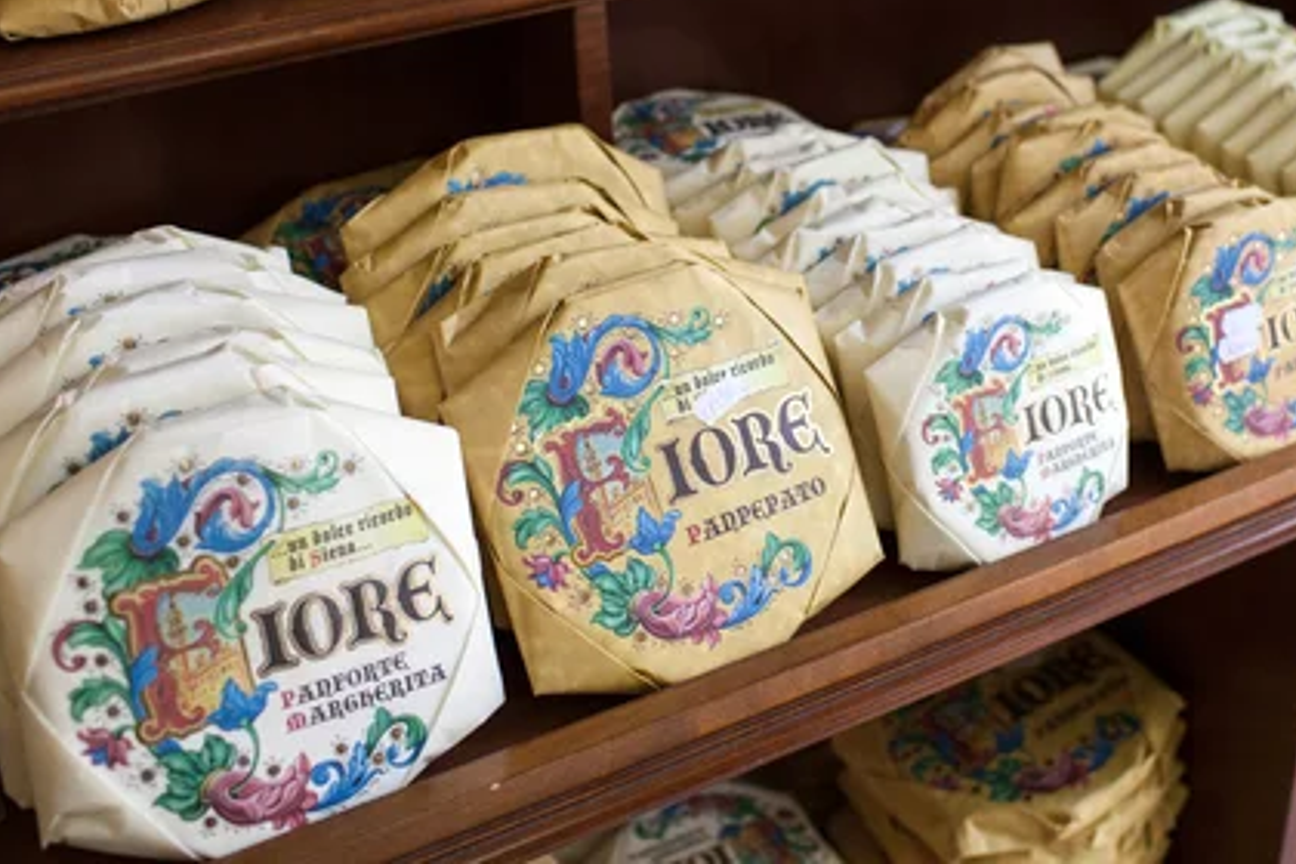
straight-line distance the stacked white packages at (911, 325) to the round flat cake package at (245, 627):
0.36 m
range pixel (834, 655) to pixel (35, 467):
0.38 m
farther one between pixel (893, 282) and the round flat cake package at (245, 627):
pixel (893, 282)
